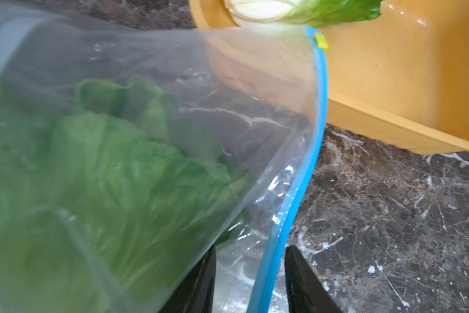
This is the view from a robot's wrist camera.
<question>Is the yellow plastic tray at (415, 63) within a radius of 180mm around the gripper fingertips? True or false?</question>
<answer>false</answer>
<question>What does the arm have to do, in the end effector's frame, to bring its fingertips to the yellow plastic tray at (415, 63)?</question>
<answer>257mm right, 86mm up, 239mm forward</answer>
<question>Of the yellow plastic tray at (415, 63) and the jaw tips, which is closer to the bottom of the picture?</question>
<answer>the jaw tips</answer>
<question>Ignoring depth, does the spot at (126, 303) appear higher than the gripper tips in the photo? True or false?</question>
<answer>false</answer>
